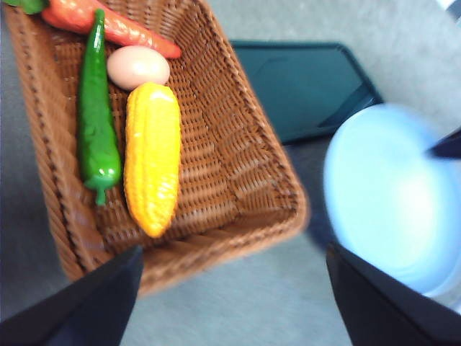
The green pepper at 97,122 appears at a camera distance of 27 cm.
To fit around the yellow corn at 153,166, the fingers should spread 4 cm.
From the camera's viewpoint, the farther of the yellow corn at 153,166 and the tan egg at 138,66 is the tan egg.
Of the brown wicker basket at 245,181 and the flat black tray at 310,86, nearest the camera position is the brown wicker basket.
